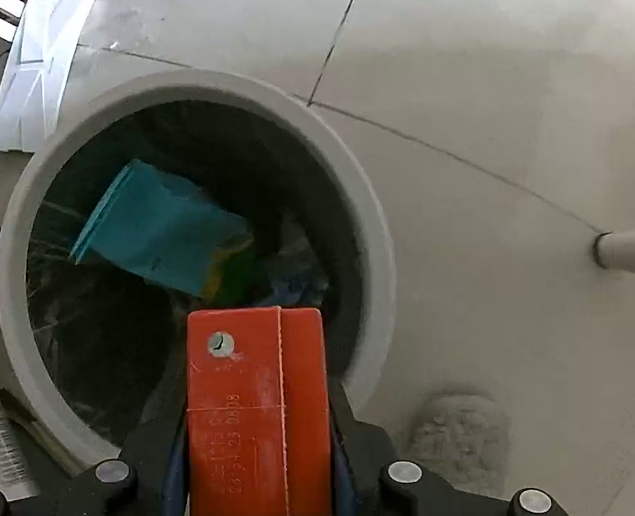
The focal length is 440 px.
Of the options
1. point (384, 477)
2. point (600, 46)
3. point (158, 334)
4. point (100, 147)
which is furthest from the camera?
point (600, 46)

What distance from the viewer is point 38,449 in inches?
19.15

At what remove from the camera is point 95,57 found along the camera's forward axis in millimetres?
505

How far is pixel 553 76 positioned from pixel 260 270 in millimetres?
420

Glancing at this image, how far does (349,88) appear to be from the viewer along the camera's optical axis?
475mm

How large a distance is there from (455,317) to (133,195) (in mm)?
348

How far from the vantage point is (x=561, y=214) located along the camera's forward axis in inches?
17.79

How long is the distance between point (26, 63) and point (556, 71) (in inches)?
27.68

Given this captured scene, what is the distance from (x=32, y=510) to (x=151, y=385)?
274 millimetres

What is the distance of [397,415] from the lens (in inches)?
18.40

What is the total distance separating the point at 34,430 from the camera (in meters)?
0.502

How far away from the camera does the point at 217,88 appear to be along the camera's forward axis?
218mm

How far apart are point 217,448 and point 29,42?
65.9 centimetres

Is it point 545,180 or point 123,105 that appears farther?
point 545,180

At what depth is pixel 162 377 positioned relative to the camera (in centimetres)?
33.4

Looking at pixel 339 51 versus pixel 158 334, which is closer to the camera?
pixel 158 334

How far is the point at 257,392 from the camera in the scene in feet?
0.300

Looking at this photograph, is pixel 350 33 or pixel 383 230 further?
pixel 350 33

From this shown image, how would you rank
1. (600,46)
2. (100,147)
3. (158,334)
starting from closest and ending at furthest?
1. (100,147)
2. (158,334)
3. (600,46)

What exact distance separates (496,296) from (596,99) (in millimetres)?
284

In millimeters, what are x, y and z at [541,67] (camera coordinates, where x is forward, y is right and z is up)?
(453, 279, 229)

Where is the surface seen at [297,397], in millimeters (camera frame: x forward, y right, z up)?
(93, -4, -30)

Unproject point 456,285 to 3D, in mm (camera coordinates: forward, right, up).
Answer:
(463, 153, -28)
